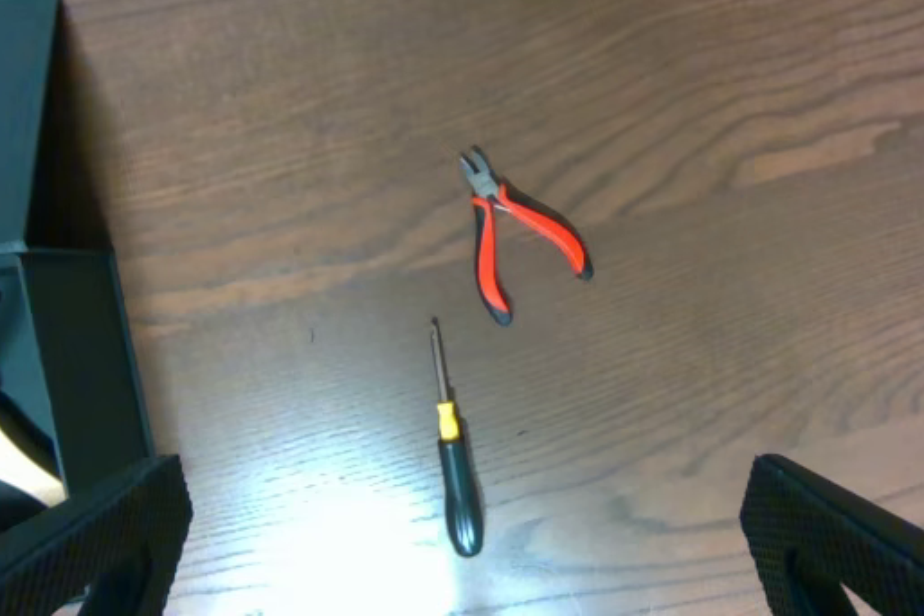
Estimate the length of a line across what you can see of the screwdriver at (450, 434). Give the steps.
Actual size ≈ 15.3 cm
Endpoints: (433, 319), (470, 556)
Size in the image = √((470 - 433)² + (556 - 319)²) = 240 px
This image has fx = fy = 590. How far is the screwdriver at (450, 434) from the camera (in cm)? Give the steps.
Distance = focal length × actual size / size in the image = 590 × 15.3 / 240 = 37.6 cm
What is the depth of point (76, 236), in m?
0.365
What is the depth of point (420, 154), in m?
0.372
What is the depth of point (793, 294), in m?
0.387
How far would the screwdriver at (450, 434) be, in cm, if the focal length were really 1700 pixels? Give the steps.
Distance = focal length × actual size / size in the image = 1700 × 15.3 / 240 = 108.4 cm
